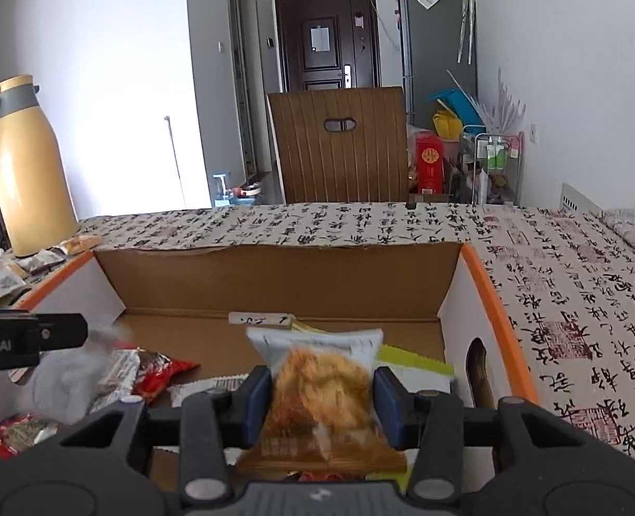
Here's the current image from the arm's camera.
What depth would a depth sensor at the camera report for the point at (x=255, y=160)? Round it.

approx. 371 cm

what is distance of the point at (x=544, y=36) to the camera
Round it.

approx. 123 cm

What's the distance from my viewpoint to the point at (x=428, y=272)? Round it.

approx. 28 cm

